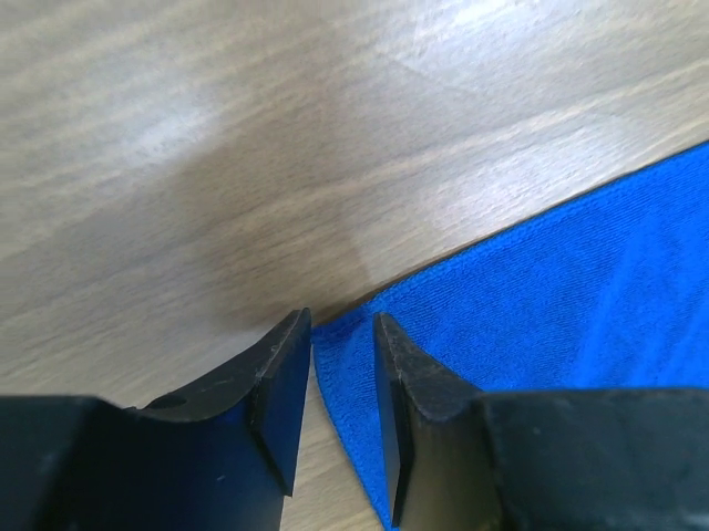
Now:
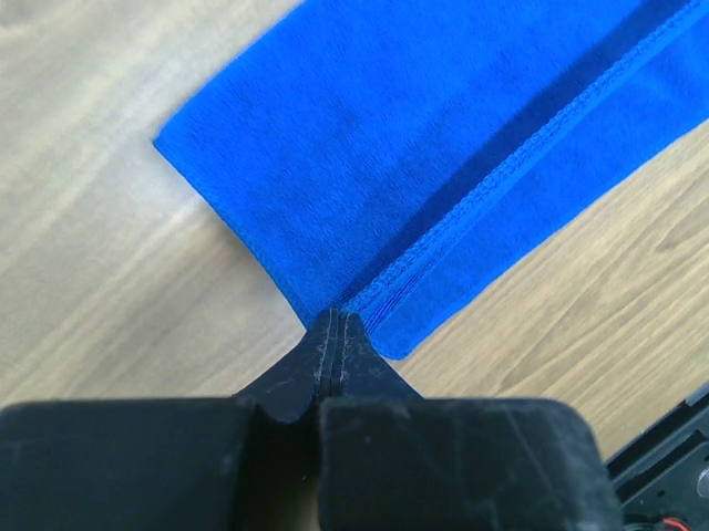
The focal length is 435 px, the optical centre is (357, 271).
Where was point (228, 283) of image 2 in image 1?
out of view
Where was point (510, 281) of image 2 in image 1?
out of view
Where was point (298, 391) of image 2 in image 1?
on the gripper
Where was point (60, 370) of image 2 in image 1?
out of view
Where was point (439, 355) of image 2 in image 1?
out of view
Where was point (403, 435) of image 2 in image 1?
on the gripper
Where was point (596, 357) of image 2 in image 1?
out of view
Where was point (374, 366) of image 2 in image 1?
on the gripper
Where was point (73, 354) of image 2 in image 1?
out of view
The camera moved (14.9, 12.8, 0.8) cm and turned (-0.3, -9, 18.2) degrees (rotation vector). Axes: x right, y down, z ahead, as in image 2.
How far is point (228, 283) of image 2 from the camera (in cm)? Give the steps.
Same point in image 1: out of view, so can't triangulate
Depth ≈ 20.6 cm
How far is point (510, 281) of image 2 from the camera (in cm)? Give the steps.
Same point in image 1: out of view, so can't triangulate
Depth ≈ 23.2 cm
